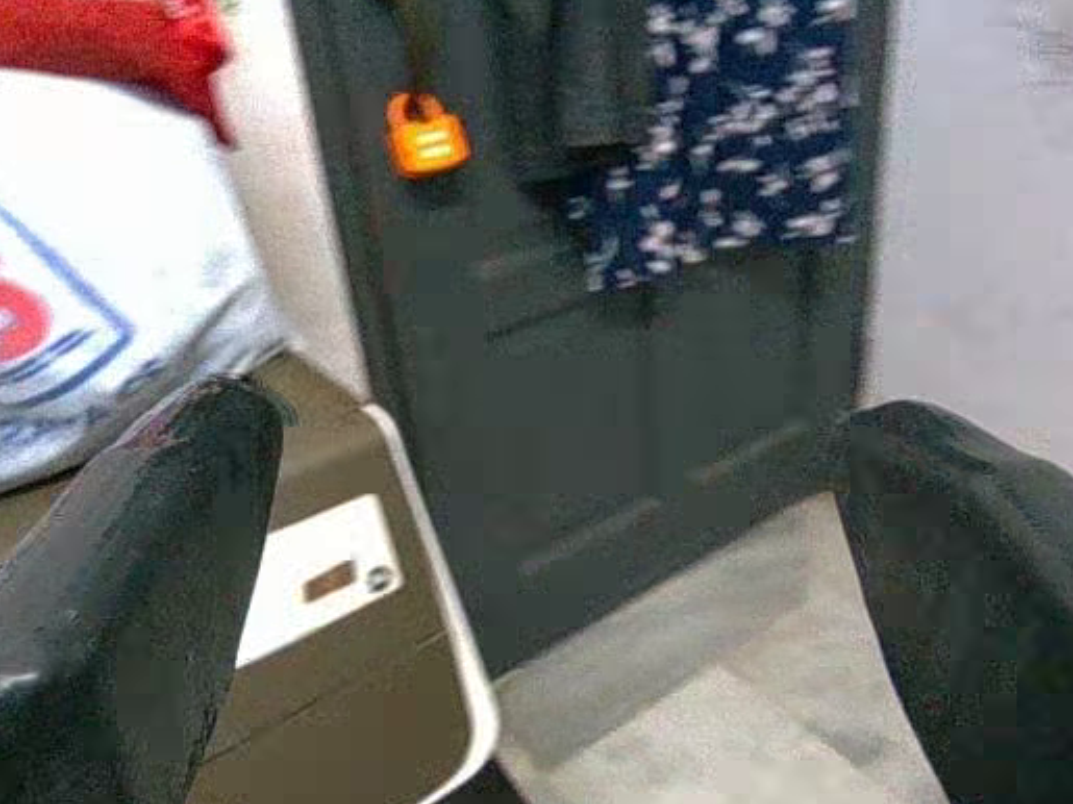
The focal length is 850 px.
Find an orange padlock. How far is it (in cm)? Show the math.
Location: (423, 132)
Opposite edges: (425, 94), (431, 175)
Span in pixels = sqrt((431 - 425)**2 + (175 - 94)**2) = 81 px
Actual span ~ 7.8 cm
Depth = focal length * actual span / span in pixels = 850 * 7.8 / 81 = 81.9 cm
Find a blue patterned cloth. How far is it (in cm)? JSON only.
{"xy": [744, 69], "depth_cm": 95.5}
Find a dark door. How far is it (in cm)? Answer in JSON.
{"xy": [651, 311], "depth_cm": 105.2}
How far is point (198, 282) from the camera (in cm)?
45.8
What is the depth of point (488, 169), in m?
0.884
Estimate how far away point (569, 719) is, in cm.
104.8
